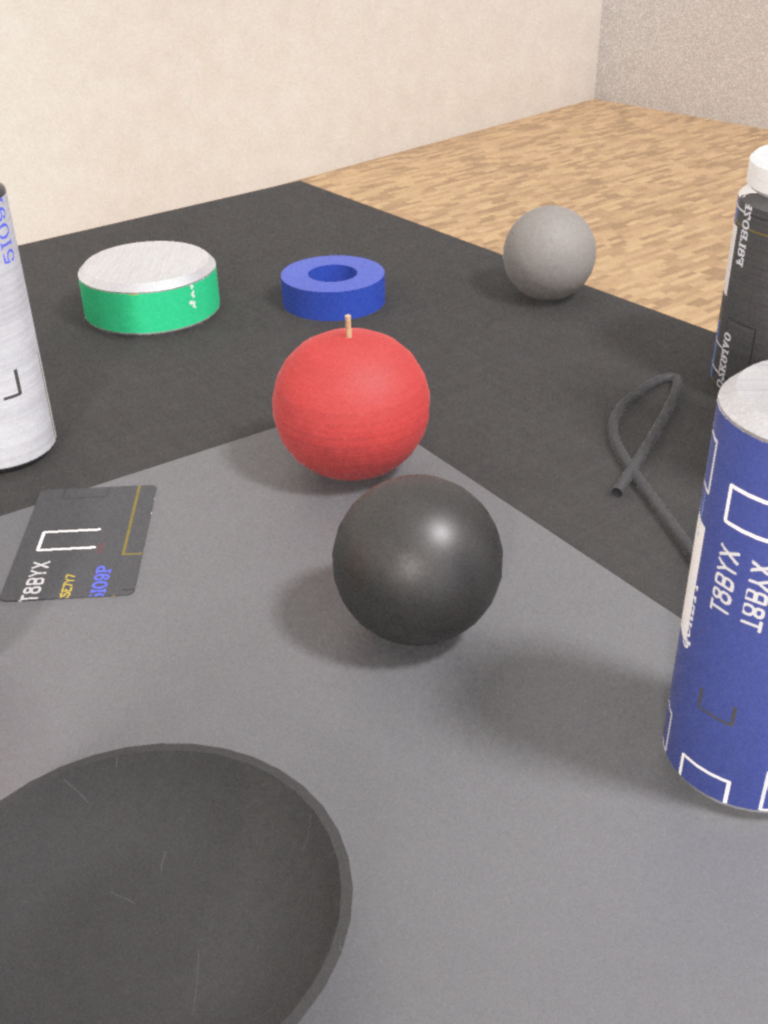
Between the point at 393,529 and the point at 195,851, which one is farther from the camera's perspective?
the point at 393,529

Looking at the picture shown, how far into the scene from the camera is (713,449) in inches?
11.71

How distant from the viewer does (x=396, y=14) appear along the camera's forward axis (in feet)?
10.677

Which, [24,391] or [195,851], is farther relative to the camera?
[24,391]

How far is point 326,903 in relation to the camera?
294mm

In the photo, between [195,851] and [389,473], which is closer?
[195,851]

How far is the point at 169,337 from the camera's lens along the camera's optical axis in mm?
668

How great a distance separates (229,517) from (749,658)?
0.254m

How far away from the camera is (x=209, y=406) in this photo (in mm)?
589

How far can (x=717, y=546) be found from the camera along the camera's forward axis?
302 mm

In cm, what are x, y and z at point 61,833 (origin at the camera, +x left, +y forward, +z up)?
(9.5, 32.3, -9.5)

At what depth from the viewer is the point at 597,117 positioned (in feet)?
12.531

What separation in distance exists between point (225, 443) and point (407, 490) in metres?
0.192

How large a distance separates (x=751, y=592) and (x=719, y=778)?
70 mm

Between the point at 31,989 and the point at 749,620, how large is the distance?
0.713ft

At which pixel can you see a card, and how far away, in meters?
[81,544], 0.472 meters

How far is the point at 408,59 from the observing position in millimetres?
3354

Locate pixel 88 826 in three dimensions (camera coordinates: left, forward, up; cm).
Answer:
(8.8, 32.6, -9.4)
